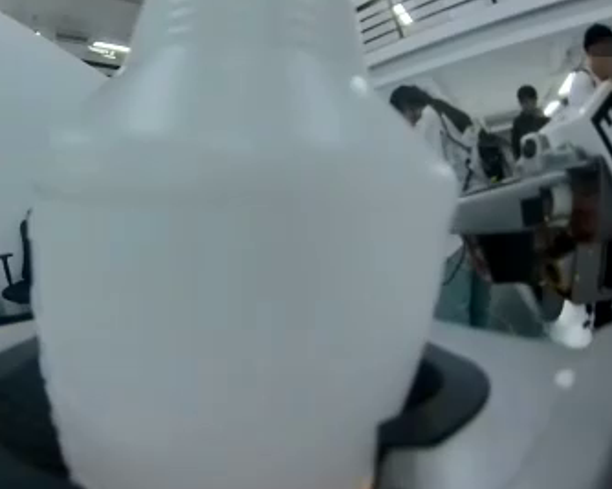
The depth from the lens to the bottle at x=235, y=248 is seven centimetres.
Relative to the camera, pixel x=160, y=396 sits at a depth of eight centimetres.
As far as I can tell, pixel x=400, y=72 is two hundred ninety-four centimetres from the camera.
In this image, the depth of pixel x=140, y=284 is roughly seven centimetres.
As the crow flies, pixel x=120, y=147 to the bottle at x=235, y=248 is four centimetres.
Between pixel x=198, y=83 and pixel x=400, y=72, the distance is three hundred sixty-four centimetres.
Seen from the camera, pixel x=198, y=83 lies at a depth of six centimetres.
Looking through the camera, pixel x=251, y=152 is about seven centimetres away.
